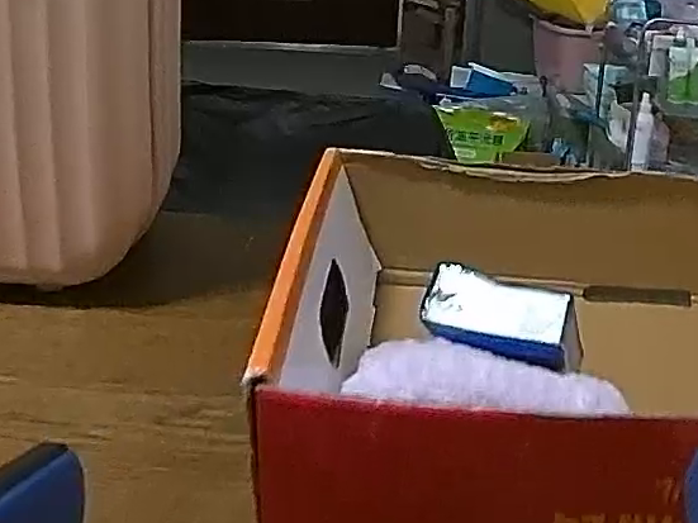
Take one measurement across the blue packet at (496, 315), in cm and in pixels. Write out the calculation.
Real size ≈ 5.6 cm
Opposite edges: (422, 296), (573, 335)
Size in the image = √((573 − 422)² + (335 − 296)²) = 156 px
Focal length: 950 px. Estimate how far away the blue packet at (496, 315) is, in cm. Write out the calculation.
Depth = focal length × real size / size in the image = 950 × 5.6 / 156 = 34.1 cm
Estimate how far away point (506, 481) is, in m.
0.26
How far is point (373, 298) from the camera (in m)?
0.45
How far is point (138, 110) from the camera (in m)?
0.43
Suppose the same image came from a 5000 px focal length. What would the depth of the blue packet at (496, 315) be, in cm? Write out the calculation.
Depth = focal length × real size / size in the image = 5000 × 5.6 / 156 = 179.5 cm
